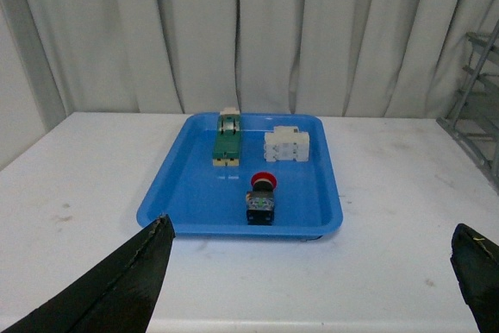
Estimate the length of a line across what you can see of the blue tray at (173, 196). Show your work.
Physical span ≈ 25.9 cm
Edges: (159, 172), (334, 177)
Span in pixels = √((334 − 159)² + (177 − 172)²) = 175 px
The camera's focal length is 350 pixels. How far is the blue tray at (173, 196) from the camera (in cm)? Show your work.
Depth = focal length × physical span / span in pixels = 350 × 25.9 / 175 = 51.8 cm
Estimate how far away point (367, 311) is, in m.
0.36
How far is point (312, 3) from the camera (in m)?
0.60
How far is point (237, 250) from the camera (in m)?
0.43
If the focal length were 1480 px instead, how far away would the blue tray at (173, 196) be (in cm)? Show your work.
Depth = focal length × physical span / span in pixels = 1480 × 25.9 / 175 = 219.0 cm
